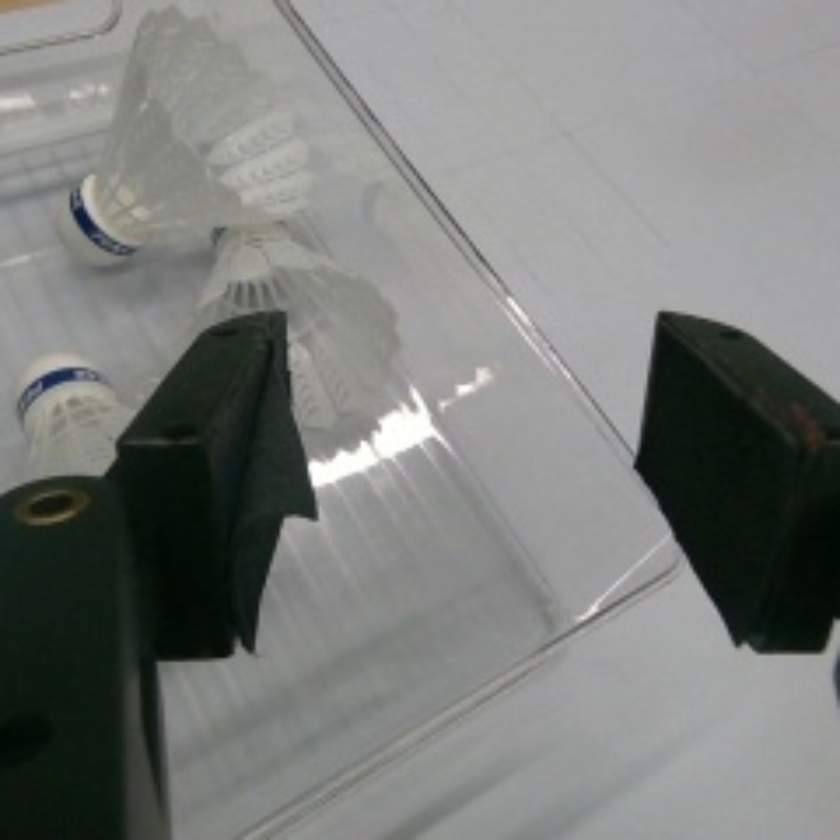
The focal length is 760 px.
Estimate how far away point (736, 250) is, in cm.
31.2
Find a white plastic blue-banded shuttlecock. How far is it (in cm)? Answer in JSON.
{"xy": [201, 166], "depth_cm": 19.5}
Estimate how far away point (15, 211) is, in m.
0.265
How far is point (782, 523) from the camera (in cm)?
8.2
